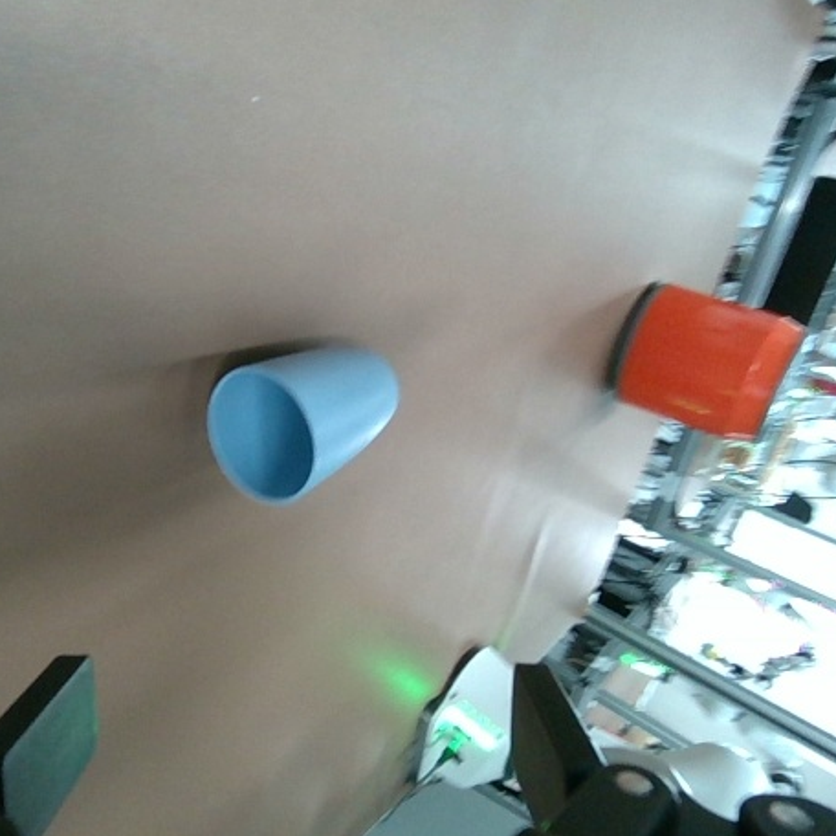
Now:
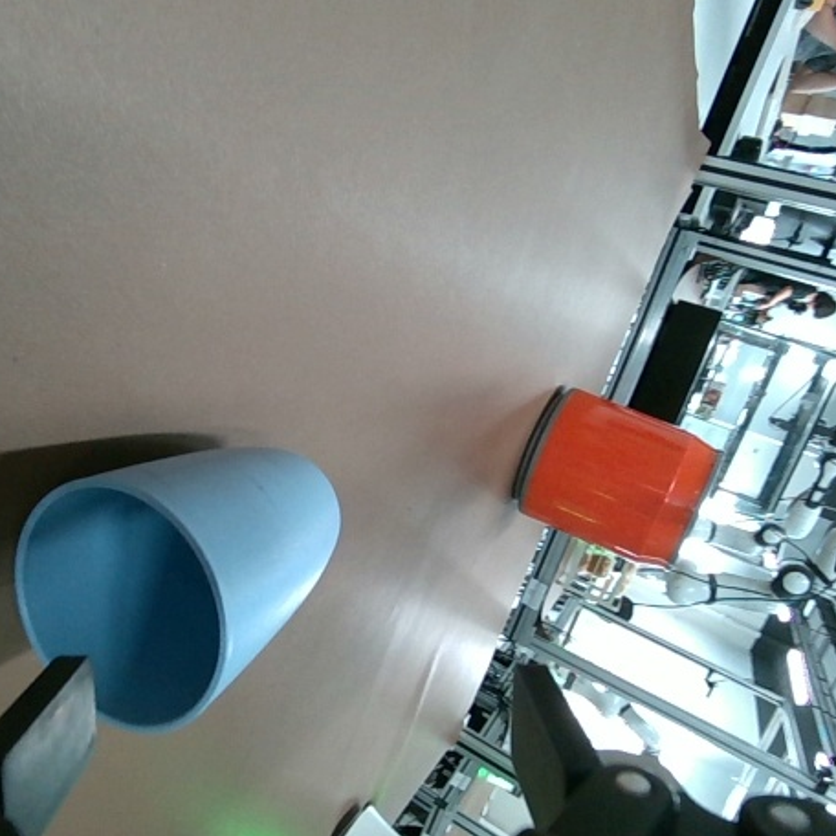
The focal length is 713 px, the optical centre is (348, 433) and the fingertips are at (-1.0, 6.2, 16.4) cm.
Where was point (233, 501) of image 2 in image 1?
[322, 377]
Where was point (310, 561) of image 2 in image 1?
[373, 417]
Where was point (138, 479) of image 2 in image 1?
[270, 365]
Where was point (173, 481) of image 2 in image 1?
[290, 368]
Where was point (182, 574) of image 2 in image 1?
[300, 426]
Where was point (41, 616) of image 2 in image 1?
[220, 444]
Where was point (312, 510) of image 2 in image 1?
[374, 385]
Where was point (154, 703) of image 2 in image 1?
[282, 490]
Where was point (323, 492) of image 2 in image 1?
[384, 374]
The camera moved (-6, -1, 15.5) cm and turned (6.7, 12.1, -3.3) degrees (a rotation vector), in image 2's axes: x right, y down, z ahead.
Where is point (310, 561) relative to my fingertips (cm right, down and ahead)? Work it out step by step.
In image 1: (373, 417)
Lens distortion: small
Corrected for the turn = (373, 417) rotated by (-6.7, -12.1, 3.3) degrees = (219, 498)
Parallax in x = 219 − 310 = -91 px
Pixels from centre = 219 − 348 = -129 px
Depth = (focal length × move right − pixels from centre × move ahead) / parallax = (713 × (-6) − (-129) × 15.5) / (-91) = (-4278 − (-1999.5)) / (-91) = -2278.5 / (-91) = 25.0 cm
Right of the camera = (x − centre x) × depth / focal length = (310 − 348) × 25.0 / 713 = -1.3 cm
Down from the camera = (y − centre y) × depth / focal length = (561 − 433) × 25.0 / 713 = 4.5 cm
From the fingertips = (right, down, depth) − fingertips = (-1.3, 4.5, 25.0) − (-1.0, 6.2, 16.4) = (-0.3, -1.7, 8.6) cm
Would the fingertips close on that exact spot? no
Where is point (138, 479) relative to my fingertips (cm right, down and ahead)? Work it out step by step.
In image 1: (270, 365)
Lens distortion: small
Corrected for the turn = (270, 365) rotated by (-6.7, -12.1, 3.3) degrees = (114, 439)
Parallax in y = 439 − 479 = -40 px
Pixels from centre = 439 − 433 = 6 px
Depth = (focal length × move down − pixels from centre × move ahead) / parallax = (713 × (-1) − 6 × 15.5) / (-40) = (-713 − 93) / (-40) = -806 / (-40) = 20.1 cm
Right of the camera = (x − centre x) × depth / focal length = (138 − 348) × 20.1 / 713 = -5.9 cm
Down from the camera = (y − centre y) × depth / focal length = (479 − 433) × 20.1 / 713 = 1.3 cm
From the fingertips = (right, down, depth) − fingertips = (-5.9, 1.3, 20.1) − (-1.0, 6.2, 16.4) = (-4.9, -4.9, 3.7) cm
Would the fingertips close on that exact spot? no
